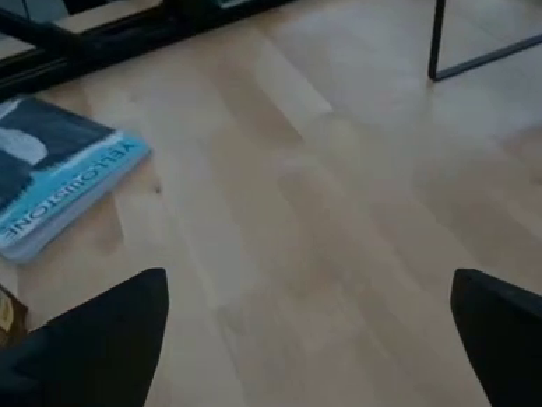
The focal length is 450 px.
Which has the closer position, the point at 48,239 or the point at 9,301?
the point at 9,301

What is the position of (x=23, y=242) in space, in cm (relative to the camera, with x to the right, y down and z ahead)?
(-19.6, 3.1, 35.2)

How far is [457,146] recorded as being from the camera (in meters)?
0.375

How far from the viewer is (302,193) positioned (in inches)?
14.32

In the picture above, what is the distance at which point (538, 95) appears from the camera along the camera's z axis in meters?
0.402

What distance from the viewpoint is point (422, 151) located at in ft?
1.234

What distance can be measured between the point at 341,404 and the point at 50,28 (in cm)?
49.2

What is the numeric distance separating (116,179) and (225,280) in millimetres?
154

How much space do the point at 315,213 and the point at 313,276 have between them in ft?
0.186

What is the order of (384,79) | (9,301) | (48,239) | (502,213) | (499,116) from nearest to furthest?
(9,301)
(502,213)
(48,239)
(499,116)
(384,79)

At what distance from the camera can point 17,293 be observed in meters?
0.337

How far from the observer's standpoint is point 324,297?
299 mm

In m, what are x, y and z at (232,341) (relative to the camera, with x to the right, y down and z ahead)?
(-0.025, 0.088, 0.287)

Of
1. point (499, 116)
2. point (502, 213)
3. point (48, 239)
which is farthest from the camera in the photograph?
point (499, 116)

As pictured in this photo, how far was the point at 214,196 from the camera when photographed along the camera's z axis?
375mm

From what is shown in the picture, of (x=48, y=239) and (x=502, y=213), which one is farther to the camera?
(x=48, y=239)

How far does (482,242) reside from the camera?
310 millimetres

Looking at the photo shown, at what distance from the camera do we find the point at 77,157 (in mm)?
421

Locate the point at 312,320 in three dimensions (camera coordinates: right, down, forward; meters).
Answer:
(0.026, 0.075, 0.289)

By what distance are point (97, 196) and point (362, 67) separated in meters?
0.290

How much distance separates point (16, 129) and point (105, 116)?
0.093m

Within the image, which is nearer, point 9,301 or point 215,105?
point 9,301

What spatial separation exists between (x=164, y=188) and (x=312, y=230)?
0.138 m
